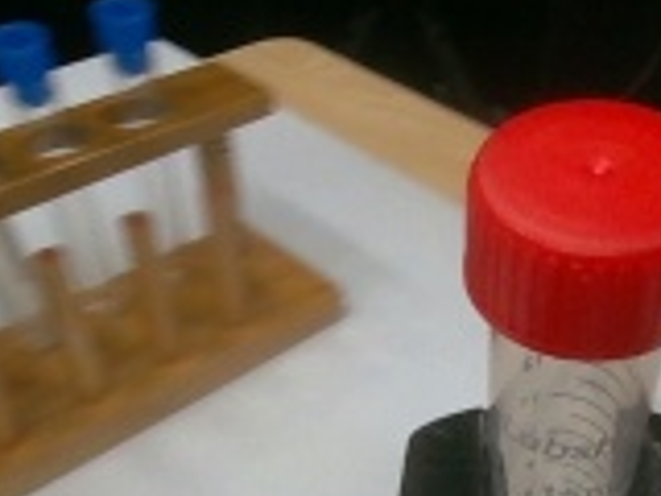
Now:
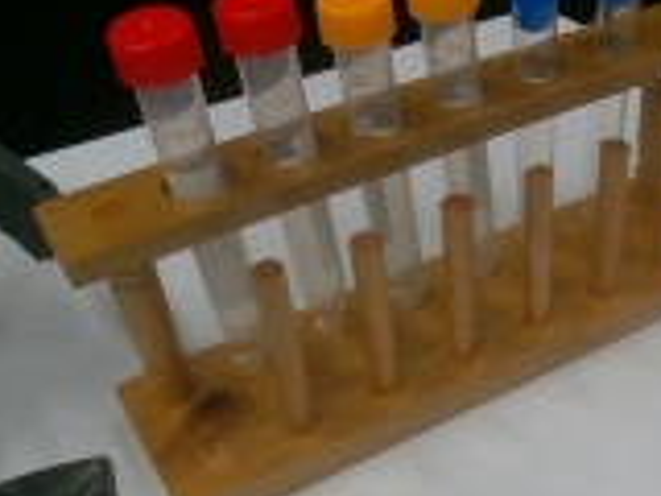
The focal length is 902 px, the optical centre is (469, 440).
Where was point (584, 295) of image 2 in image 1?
[145, 363]
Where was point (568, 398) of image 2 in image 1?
[134, 472]
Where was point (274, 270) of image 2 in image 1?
out of view
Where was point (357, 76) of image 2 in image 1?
out of view
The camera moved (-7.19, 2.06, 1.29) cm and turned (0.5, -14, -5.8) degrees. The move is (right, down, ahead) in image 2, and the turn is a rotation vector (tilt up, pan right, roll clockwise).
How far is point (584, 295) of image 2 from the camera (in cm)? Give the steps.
In image 1: (145, 363)
Lens distortion: small
With the camera's turn undone = (145, 363) rotated by (-0.5, 14, 5.8) degrees = (386, 355)
Shift in x = 386 − 584 = -198 px
Pixels from centre = 386 − 469 = -83 px
Depth = (focal length × move right − pixels from centre × move ahead) / shift = (902 × (-7.19) − (-83) × 1.29) / (-198) = (-6485.38 − (-107.07)) / (-198) = -6378.31 / (-198) = 32.2 cm
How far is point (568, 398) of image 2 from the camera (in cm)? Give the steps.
In image 1: (134, 472)
Lens distortion: small
With the camera's turn undone = (134, 472) rotated by (-0.5, 14, 5.8) degrees = (366, 457)
Shift in x = 366 − 568 = -202 px
Pixels from centre = 366 − 469 = -103 px
Depth = (focal length × move right − pixels from centre × move ahead) / shift = (902 × (-7.19) − (-103) × 1.29) / (-202) = (-6485.38 − (-132.87)) / (-202) = -6352.51 / (-202) = 31.4 cm
